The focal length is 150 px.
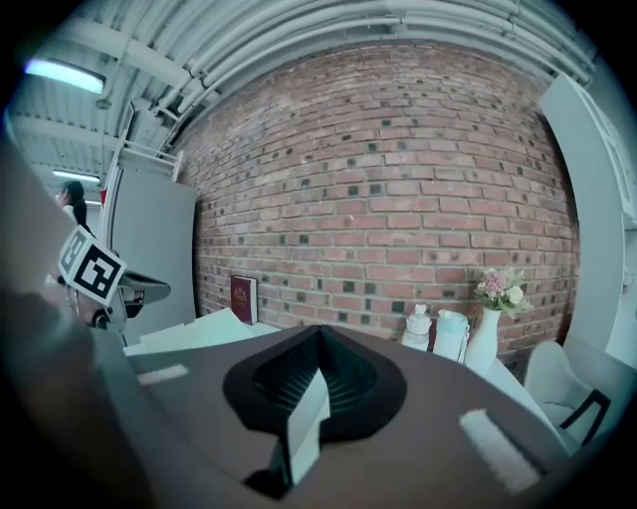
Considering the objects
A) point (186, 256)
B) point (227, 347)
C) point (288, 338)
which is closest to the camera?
point (227, 347)

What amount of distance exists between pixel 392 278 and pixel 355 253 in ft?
0.500

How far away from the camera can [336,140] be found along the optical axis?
1.728ft

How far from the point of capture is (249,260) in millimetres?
685

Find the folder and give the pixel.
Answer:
(194, 329)

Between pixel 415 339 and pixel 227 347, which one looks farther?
pixel 415 339

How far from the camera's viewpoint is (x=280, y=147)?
62.2 cm

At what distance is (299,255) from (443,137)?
2.388 feet

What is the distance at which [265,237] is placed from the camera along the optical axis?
649 mm

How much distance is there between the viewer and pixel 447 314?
334 millimetres

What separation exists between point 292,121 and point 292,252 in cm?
64.6

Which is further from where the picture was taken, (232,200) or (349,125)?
(232,200)

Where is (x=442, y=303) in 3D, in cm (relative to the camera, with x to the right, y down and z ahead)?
(40.2, 17.5, 40.5)

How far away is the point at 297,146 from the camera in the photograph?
59.0cm

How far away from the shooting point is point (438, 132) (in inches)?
15.23

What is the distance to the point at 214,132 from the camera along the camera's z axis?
0.858 m

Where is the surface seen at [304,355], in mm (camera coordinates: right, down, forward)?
(-11, 67, 85)

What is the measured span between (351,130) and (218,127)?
1.108 metres
